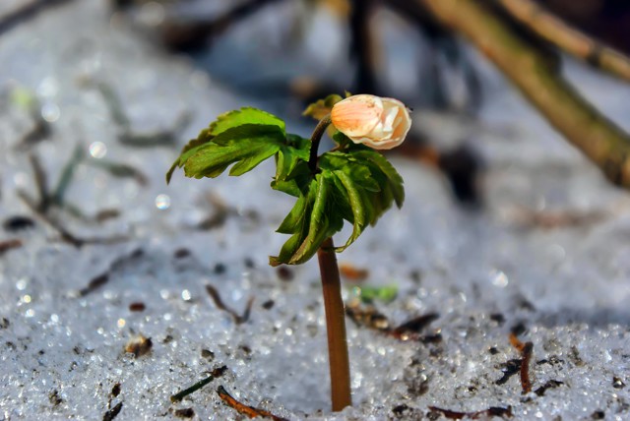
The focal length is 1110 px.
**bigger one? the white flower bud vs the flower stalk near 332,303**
The flower stalk.

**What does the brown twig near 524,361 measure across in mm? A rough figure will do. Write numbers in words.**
Two millimetres.

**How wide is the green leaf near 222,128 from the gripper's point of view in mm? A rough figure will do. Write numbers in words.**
Twelve millimetres.

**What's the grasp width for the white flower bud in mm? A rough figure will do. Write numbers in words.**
Nine millimetres.

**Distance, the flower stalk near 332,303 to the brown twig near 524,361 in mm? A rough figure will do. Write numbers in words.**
Forty-four millimetres.

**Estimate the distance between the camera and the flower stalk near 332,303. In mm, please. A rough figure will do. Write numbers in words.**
Two hundred nineteen millimetres.

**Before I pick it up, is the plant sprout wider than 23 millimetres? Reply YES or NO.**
YES.

